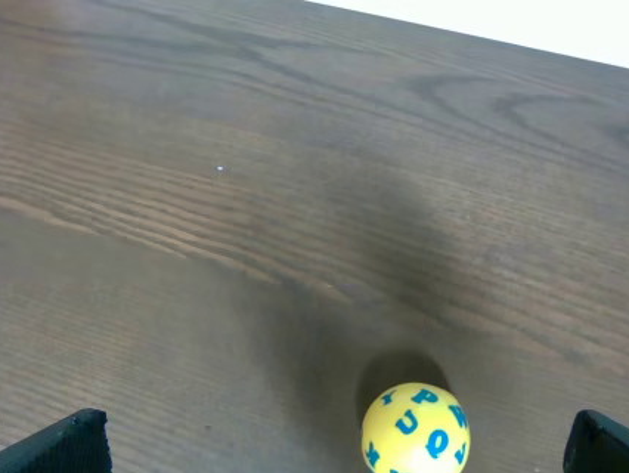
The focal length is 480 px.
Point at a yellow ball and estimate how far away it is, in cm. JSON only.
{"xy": [414, 429], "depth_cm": 26.6}
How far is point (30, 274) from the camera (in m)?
0.374
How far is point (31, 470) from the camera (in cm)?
7.5
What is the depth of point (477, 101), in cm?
47.7
